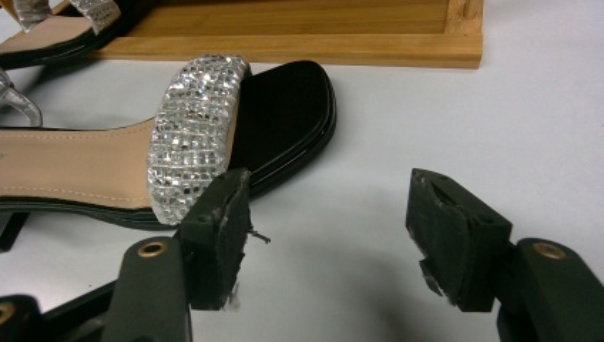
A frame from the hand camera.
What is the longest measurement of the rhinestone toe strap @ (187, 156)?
8.4 cm
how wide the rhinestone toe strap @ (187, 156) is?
3.0 cm
